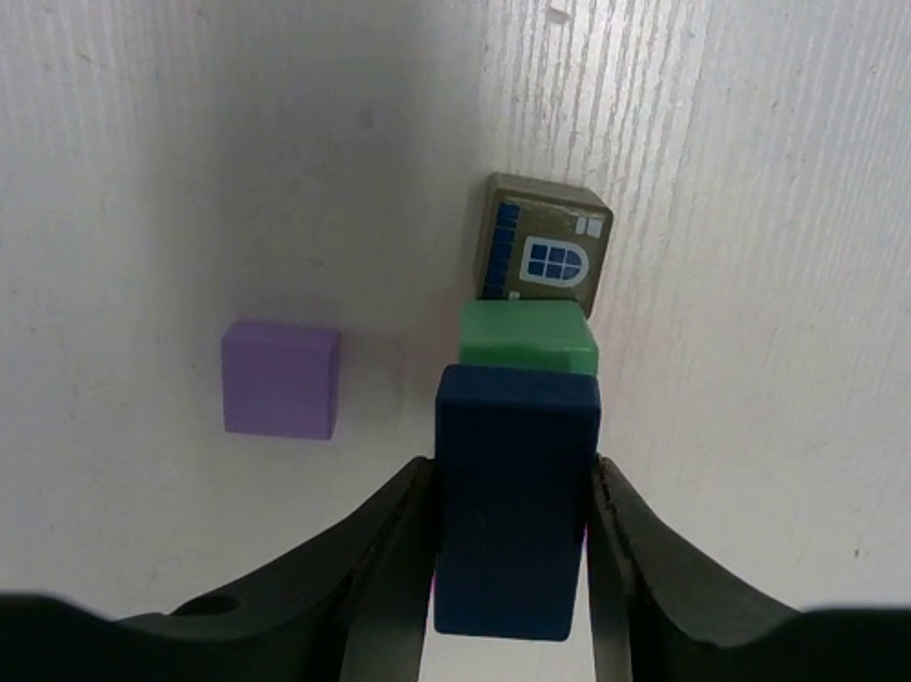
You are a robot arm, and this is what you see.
In this gripper camera view, is the plain purple cube located at column 280, row 370 narrow enough to fit between fingers that open to 1.3 cm? True or false?
False.
So to get the blue block located at column 516, row 430 to the plain purple cube located at column 280, row 370, are we moving it closer to the camera or farther from the camera?
Farther.
Given the location of the plain purple cube located at column 280, row 370, what camera-frame translation (left/right, up/down, forward/back) would bring the green block located at column 546, row 335 to it?
Left by 7.3 cm, down by 0.6 cm, forward by 3.8 cm.
From the camera's view, to reach the blue block located at column 516, row 430, which way must the plain purple cube located at column 280, row 370 travel horizontally?
Right.
